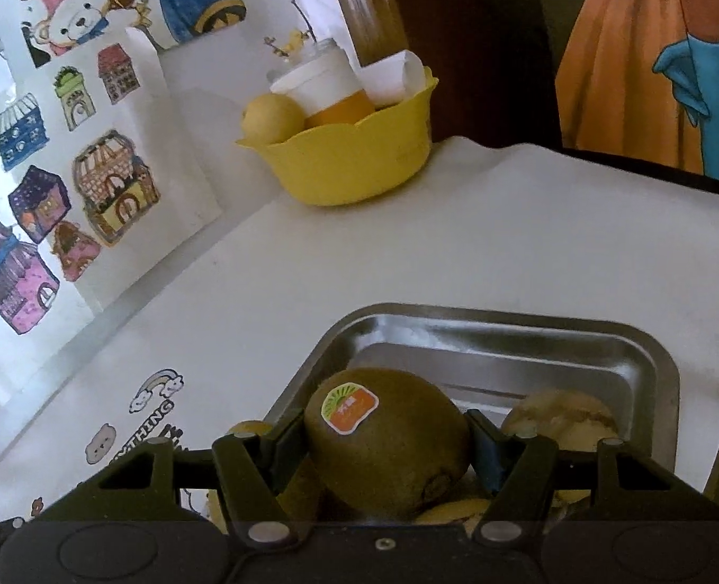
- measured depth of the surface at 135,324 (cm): 36.1
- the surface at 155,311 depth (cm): 36.5
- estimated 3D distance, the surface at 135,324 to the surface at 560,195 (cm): 41.0
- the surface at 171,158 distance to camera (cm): 37.0
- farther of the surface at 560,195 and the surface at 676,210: surface at 560,195
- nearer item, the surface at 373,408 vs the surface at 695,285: surface at 373,408
